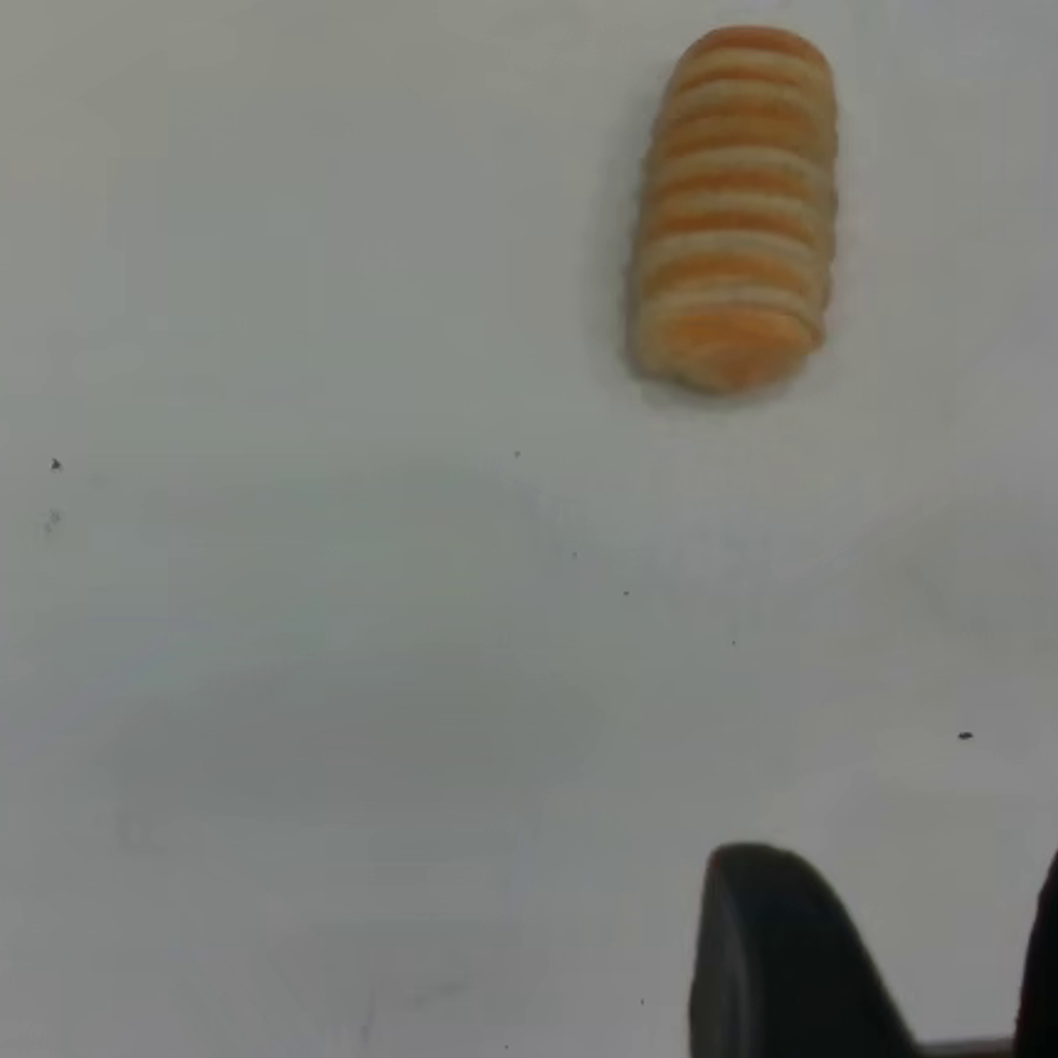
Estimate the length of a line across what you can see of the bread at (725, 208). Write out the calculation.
Physical size ≈ 6.4 cm
Endpoints: (640, 198), (833, 222)
Size in the image = sqrt((833 - 640)^2 + (222 - 198)^2) = 194 px
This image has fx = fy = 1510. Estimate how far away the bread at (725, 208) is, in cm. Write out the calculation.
Depth = focal length * physical size / size in the image = 1510 * 6.4 / 194 = 49.8 cm
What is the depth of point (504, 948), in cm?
42.9
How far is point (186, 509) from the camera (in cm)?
49.7
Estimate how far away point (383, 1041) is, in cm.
41.9
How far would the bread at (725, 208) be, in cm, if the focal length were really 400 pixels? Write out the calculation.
Depth = focal length * physical size / size in the image = 400 * 6.4 / 194 = 13.2 cm
